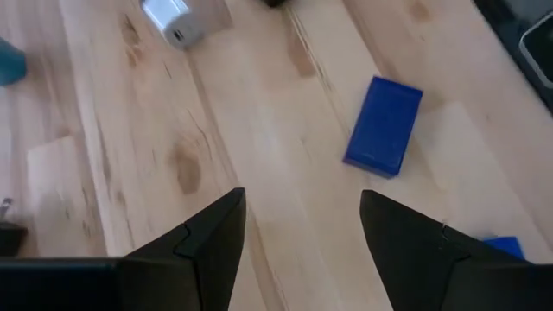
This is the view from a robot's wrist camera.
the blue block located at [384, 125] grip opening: 3.4 centimeters
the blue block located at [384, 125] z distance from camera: 17.7 centimeters
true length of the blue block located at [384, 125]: 6.2 centimeters
